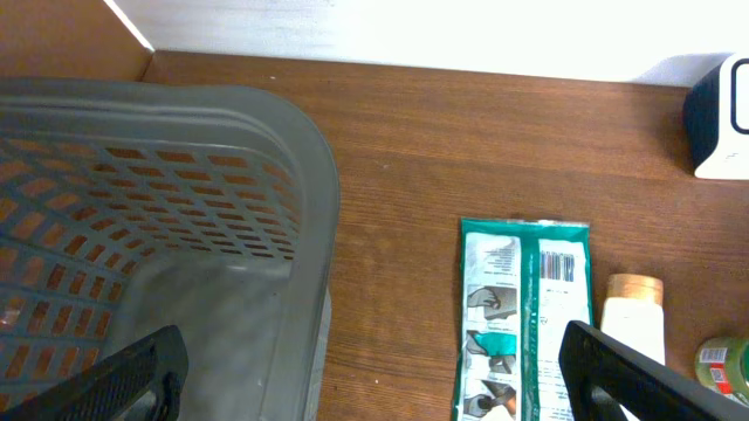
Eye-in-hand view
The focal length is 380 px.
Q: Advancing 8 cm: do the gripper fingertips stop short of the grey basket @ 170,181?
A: yes
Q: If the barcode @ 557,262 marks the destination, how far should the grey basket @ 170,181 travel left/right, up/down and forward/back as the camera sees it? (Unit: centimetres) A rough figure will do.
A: right 35 cm, down 8 cm, forward 15 cm
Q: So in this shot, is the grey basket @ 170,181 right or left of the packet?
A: left
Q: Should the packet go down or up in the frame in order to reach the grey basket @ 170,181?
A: up
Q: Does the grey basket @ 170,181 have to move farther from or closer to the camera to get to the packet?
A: farther
